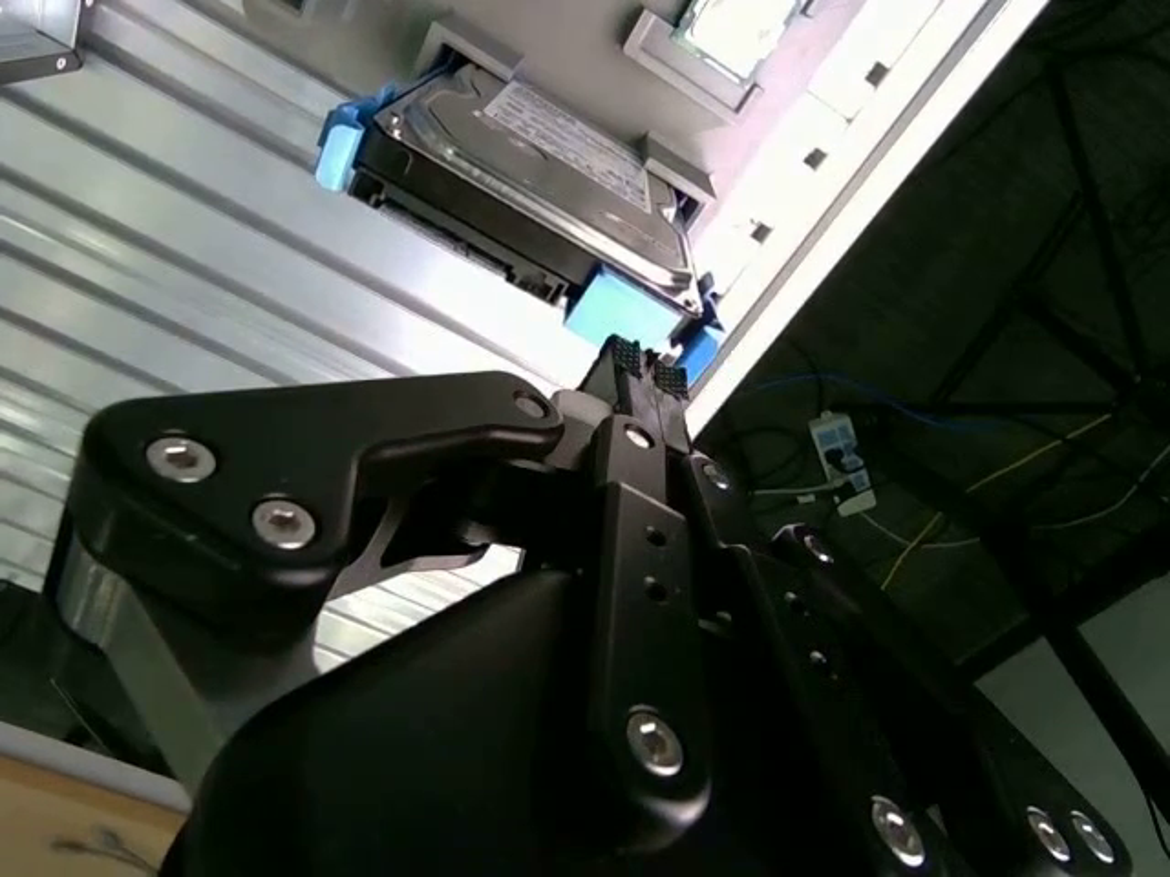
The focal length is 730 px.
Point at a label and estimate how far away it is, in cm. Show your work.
Pixel: (518, 108)
Endpoints: (498, 95), (648, 186)
Span in the image = √((648 - 498)² + (186 - 95)²) = 175 px
True span ≈ 6.1 cm
Depth = focal length × true span / span in the image = 730 × 6.1 / 175 = 25.4 cm
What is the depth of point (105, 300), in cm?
37.4
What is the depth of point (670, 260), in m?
0.21
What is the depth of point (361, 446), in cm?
8.7
